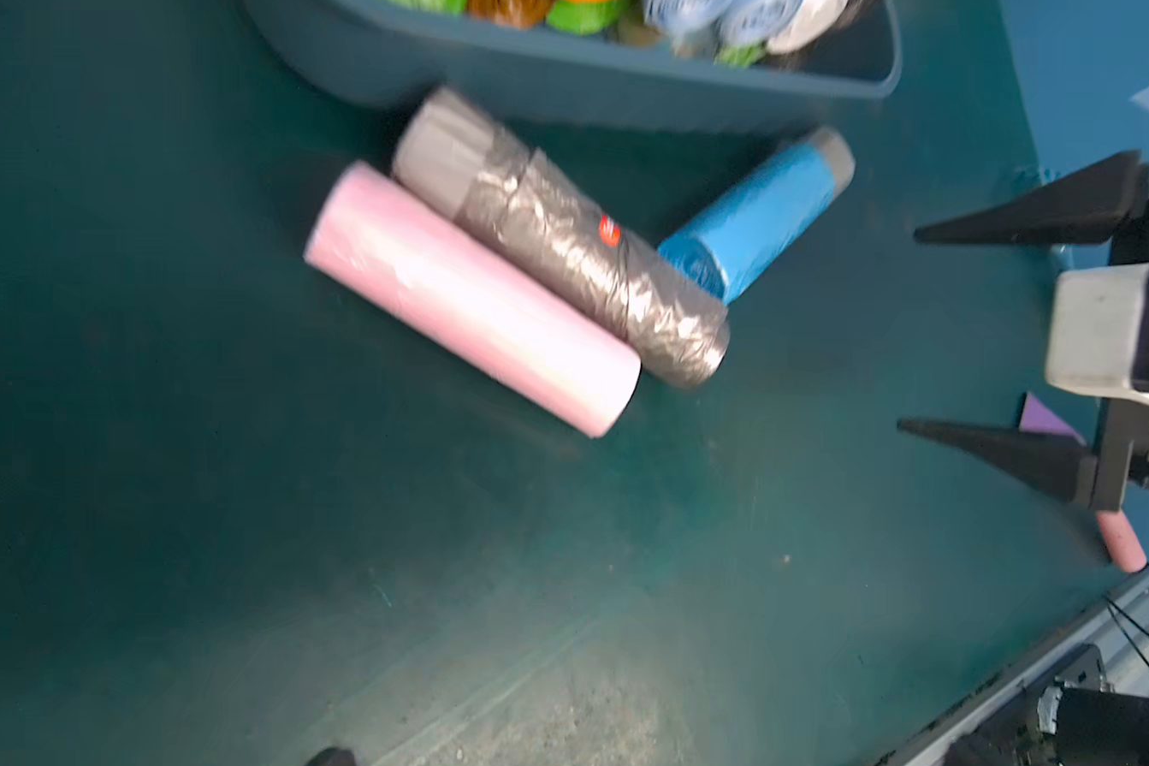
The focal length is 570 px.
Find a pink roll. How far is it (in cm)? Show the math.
Location: (378, 246)
Edge pixels: (447, 348), (502, 260)
Apparent span = sqrt((502 - 447)^2 + (348 - 260)^2) = 104 px
True span: about 3.8 cm
Distance = focal length * true span / apparent span = 570 * 3.8 / 104 = 20.8 cm
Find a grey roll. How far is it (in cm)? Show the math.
Location: (487, 181)
Edge pixels: (411, 123), (722, 357)
Apparent span = sqrt((722 - 411)^2 + (357 - 123)^2) = 389 px
True span: about 15.2 cm
Distance = focal length * true span / apparent span = 570 * 15.2 / 389 = 22.3 cm
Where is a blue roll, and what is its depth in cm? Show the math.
Location: (726, 246)
Edge pixels: (741, 183), (789, 244)
Apparent span = sqrt((789 - 741)^2 + (244 - 183)^2) = 78 px
True span: about 4.0 cm
Distance = focal length * true span / apparent span = 570 * 4.0 / 78 = 29.2 cm
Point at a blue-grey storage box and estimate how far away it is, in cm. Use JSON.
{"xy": [378, 53], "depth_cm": 19.3}
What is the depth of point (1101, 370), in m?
0.192
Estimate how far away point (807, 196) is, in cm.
32.4
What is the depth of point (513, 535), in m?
0.242
